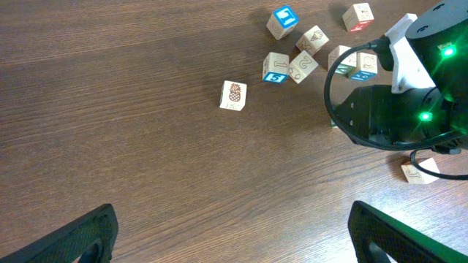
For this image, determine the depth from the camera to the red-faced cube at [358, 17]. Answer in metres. ~0.377 metres
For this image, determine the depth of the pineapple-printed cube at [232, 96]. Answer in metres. ~0.311 metres
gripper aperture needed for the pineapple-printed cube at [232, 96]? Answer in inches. ~1.2 inches
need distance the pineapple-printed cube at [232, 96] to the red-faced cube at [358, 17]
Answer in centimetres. ~25.2 centimetres
